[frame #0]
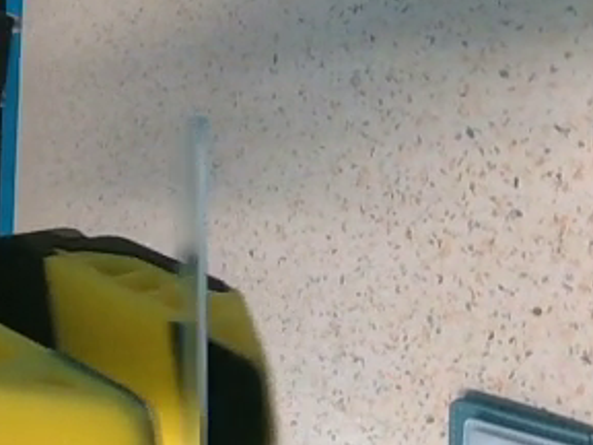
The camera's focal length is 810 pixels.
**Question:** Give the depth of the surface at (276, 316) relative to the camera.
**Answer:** 427 mm

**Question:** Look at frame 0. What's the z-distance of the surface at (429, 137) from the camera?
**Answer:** 348 mm

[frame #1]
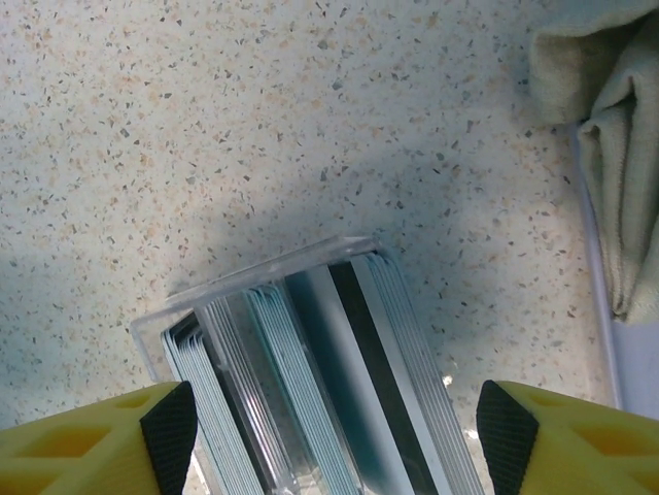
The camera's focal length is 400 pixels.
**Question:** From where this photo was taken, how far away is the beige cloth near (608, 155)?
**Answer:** 120 mm

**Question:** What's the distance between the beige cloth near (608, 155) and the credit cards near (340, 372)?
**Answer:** 103 mm

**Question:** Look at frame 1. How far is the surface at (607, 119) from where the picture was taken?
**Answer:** 116 mm

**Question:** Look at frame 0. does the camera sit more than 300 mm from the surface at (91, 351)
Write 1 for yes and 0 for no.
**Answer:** 0

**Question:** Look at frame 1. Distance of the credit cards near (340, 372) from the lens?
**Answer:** 113 mm

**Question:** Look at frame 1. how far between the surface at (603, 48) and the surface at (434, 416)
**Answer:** 125 mm

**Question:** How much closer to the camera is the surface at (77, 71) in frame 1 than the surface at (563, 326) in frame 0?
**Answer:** 111 mm

